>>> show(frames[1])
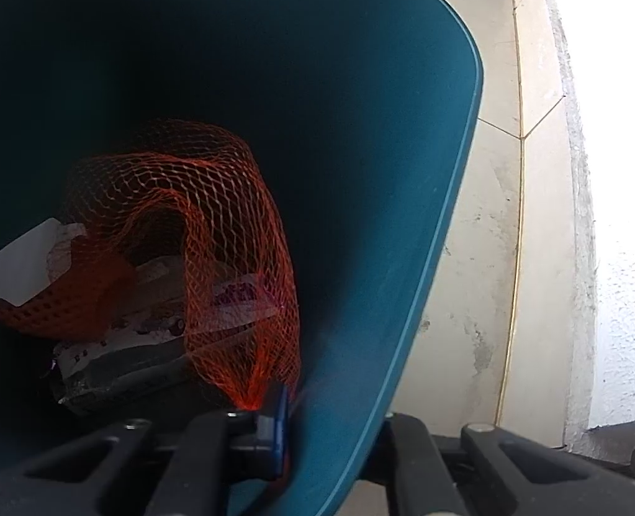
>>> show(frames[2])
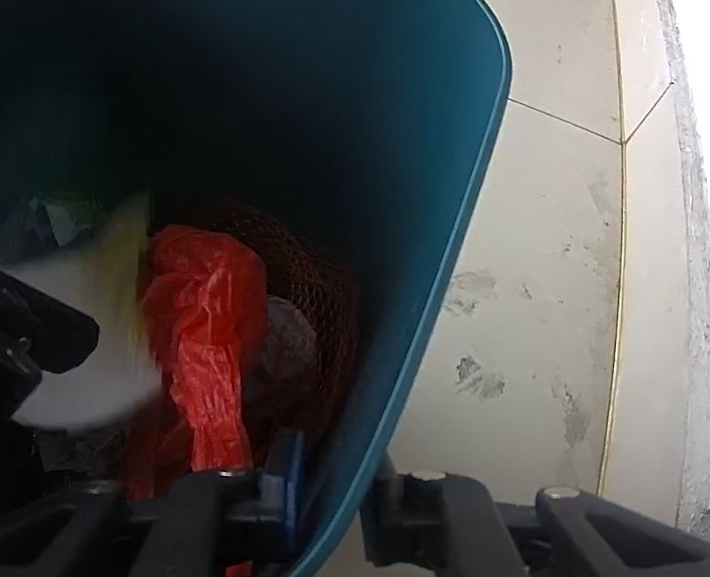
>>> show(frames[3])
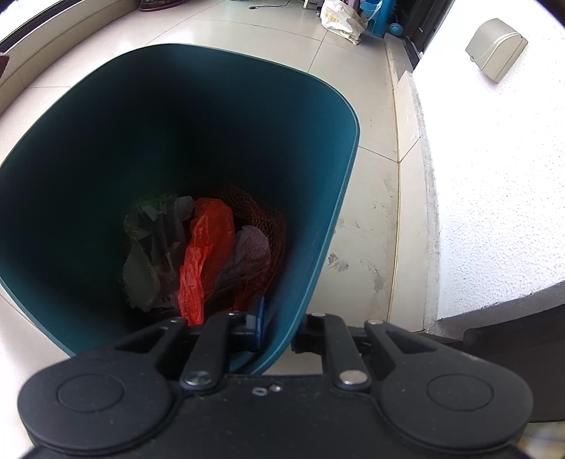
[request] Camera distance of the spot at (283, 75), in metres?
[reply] 0.161 meters
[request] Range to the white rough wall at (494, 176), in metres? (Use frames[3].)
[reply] 0.277 meters
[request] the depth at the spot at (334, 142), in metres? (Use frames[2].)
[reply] 0.255 meters
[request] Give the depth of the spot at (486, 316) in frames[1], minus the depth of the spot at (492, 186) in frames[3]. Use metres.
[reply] 0.157 meters
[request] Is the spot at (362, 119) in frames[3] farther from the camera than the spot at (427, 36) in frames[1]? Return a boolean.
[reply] True
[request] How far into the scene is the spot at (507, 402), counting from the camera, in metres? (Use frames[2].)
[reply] 0.435 meters
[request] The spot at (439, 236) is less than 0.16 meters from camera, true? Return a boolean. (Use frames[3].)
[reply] False
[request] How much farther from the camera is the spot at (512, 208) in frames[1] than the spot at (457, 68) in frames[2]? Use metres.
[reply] 0.329 meters
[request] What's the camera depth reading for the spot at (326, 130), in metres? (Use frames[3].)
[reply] 0.171 meters
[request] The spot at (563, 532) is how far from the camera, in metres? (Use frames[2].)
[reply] 0.076 meters
